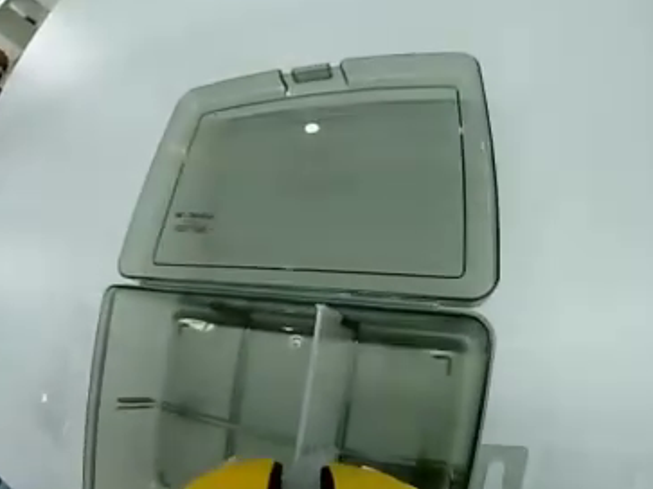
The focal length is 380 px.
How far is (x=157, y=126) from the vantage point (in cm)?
25.0

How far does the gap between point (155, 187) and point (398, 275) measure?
12.9 centimetres

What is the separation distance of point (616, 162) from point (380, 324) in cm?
14.3

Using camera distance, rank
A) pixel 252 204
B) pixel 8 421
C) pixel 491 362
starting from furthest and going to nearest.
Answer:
pixel 8 421 → pixel 252 204 → pixel 491 362

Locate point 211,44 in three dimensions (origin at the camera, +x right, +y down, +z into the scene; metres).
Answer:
(-0.088, -0.164, 0.265)

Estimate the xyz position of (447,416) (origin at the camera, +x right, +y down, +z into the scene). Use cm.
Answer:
(4.9, 6.7, 13.5)

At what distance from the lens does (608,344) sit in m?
0.124

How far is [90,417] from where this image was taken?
13.6cm

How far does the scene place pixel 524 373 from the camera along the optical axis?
0.133 metres

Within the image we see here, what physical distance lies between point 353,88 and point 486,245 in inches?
3.93

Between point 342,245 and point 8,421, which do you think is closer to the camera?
point 342,245

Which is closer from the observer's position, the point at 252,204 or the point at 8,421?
the point at 252,204

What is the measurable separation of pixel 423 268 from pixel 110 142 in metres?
0.265

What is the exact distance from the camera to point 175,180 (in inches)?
7.29

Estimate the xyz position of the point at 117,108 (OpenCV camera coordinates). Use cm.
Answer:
(-17.7, -12.4, 28.1)

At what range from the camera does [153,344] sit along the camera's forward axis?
0.174m

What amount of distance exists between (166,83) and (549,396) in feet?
1.049

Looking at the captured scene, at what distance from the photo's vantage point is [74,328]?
0.714ft

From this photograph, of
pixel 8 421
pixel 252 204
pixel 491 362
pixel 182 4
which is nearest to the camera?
pixel 491 362

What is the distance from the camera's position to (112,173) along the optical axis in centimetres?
25.2

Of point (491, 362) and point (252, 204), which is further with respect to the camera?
point (252, 204)

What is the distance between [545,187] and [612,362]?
0.082m

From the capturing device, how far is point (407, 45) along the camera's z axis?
0.203m
